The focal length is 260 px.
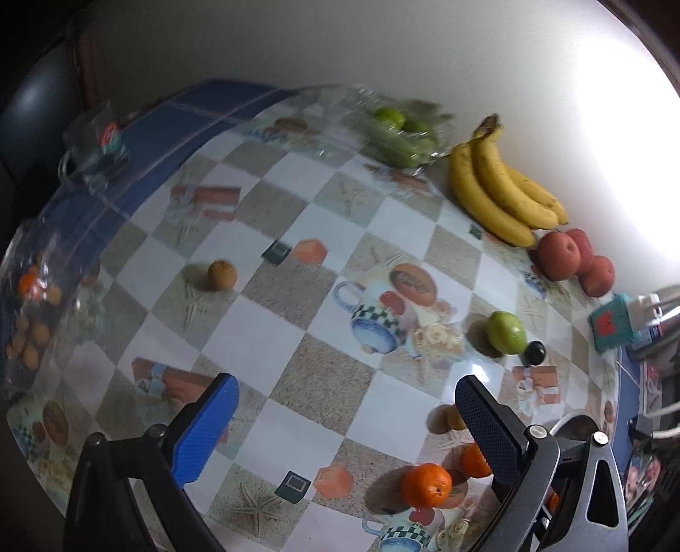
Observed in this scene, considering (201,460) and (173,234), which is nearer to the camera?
(201,460)

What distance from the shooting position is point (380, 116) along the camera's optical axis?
0.333 metres

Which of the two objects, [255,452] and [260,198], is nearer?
[255,452]

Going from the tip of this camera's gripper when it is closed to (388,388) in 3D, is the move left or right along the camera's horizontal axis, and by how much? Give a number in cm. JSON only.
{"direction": "right", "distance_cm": 3.7}

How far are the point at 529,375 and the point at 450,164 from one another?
28.6cm

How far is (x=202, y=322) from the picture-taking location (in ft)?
0.653

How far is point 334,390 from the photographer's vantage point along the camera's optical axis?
200mm

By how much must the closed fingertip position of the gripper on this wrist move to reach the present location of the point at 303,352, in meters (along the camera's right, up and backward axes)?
(-0.033, -0.009, -0.077)

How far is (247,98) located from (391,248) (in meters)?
0.402

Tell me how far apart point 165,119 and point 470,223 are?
0.539 meters

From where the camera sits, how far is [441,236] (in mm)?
285

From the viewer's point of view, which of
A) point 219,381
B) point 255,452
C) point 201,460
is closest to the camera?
point 201,460

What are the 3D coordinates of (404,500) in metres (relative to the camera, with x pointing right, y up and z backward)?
(0.051, -0.172, -0.170)

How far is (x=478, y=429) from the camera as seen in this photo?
0.084 metres

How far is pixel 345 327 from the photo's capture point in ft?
0.732

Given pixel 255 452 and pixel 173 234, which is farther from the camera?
pixel 173 234

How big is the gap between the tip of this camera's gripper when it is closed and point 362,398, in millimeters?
86

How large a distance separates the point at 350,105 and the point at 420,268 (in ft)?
0.976

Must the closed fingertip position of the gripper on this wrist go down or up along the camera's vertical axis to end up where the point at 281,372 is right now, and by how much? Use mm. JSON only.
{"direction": "down", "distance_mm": 24}

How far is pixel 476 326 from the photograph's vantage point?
0.817 ft

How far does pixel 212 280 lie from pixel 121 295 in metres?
0.111

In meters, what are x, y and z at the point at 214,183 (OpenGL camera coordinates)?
(-0.151, 0.134, -0.256)

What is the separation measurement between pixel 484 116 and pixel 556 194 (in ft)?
0.610

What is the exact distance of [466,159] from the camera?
286 millimetres

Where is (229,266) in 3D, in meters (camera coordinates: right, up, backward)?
(-0.096, 0.027, -0.202)

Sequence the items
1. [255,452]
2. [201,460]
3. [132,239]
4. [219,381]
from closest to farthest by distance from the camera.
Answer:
1. [201,460]
2. [219,381]
3. [255,452]
4. [132,239]

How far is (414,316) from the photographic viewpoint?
24.0cm
